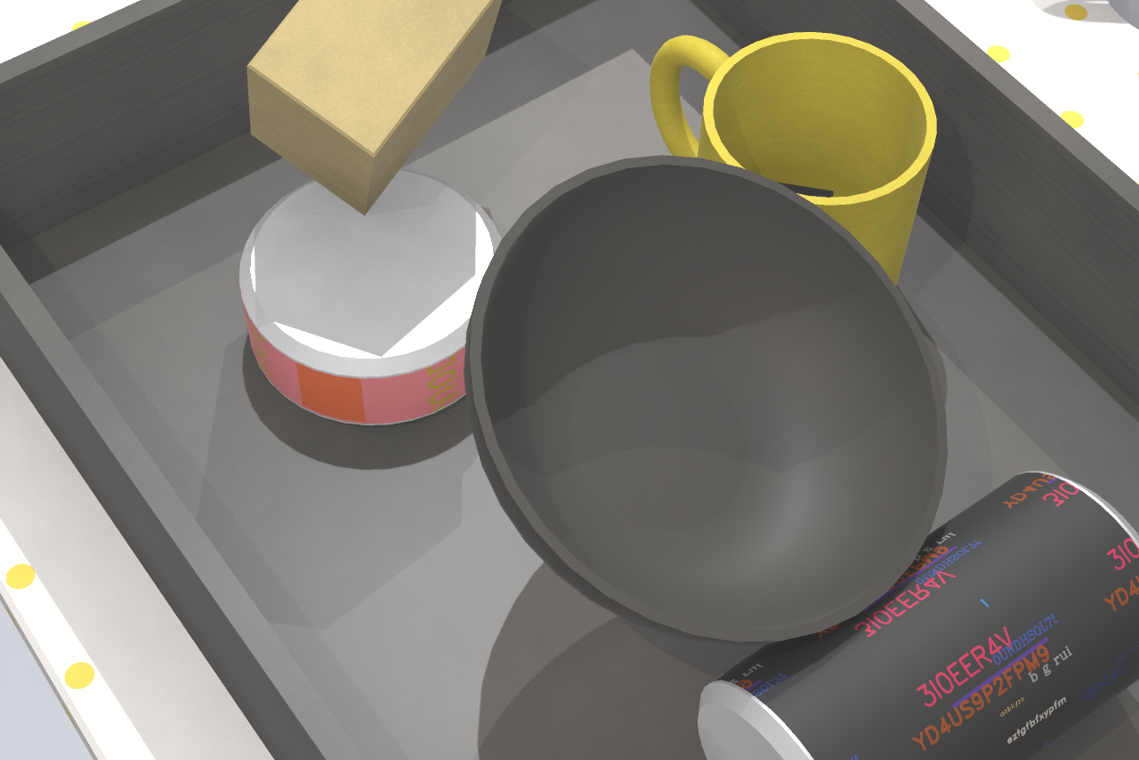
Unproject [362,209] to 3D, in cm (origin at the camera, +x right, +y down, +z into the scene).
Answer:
(-6.6, -5.4, 60.1)

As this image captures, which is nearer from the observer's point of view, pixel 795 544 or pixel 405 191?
pixel 795 544

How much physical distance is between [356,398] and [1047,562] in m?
0.215

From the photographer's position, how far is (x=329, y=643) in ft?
1.833

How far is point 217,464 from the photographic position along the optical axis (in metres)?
0.593

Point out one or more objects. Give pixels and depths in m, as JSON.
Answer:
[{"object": "bowl", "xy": [704, 402], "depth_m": 0.549}]

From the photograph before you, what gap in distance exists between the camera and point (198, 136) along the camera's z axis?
0.659 m

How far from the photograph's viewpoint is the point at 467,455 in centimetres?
59.7

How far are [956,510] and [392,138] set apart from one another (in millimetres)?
209

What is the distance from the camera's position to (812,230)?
21.34 inches

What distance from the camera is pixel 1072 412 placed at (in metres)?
0.612

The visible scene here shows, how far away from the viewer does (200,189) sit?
0.658m

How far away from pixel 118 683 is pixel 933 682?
237 millimetres

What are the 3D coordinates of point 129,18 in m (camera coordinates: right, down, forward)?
(-0.141, -0.116, 0.604)

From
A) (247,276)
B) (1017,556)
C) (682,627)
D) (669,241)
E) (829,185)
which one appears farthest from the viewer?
(829,185)

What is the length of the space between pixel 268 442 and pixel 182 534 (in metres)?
0.105

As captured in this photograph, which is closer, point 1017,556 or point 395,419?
point 1017,556

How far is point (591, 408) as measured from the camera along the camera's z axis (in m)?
0.534
